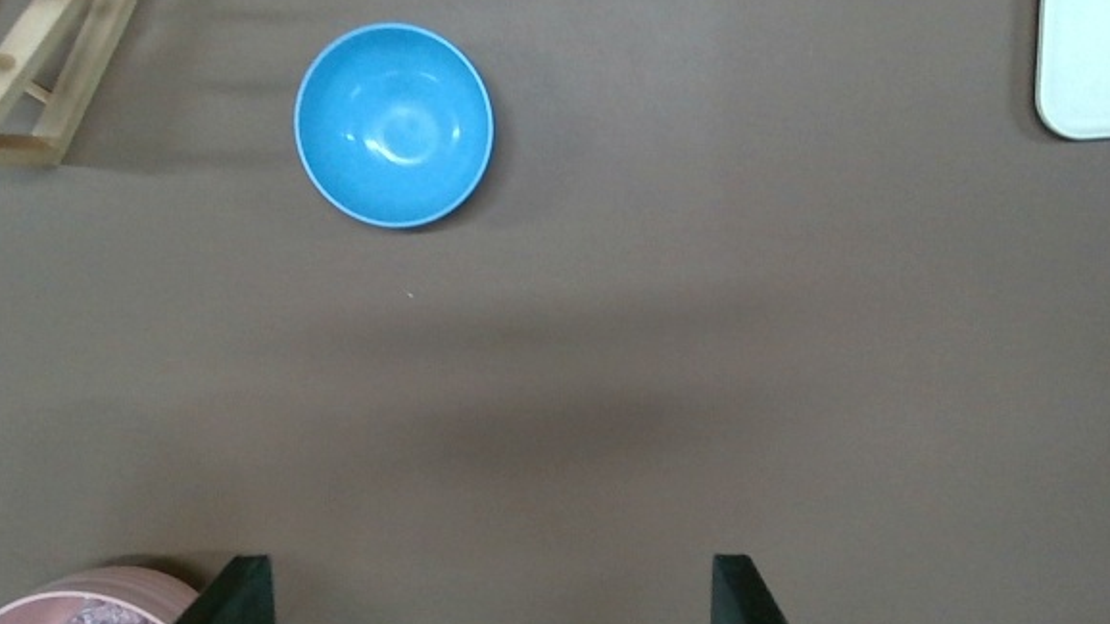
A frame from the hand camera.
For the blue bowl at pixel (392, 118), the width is 13.3 cm.
